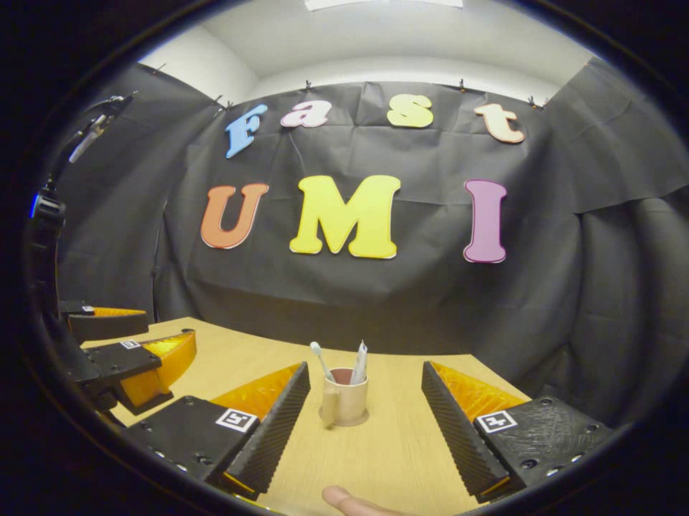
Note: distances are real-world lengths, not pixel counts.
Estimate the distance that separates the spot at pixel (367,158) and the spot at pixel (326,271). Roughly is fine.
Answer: 495 millimetres
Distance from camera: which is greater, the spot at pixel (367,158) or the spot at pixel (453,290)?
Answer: The spot at pixel (367,158)
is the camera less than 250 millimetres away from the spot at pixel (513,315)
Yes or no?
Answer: No
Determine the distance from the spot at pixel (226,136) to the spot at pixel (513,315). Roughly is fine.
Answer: 1616 millimetres
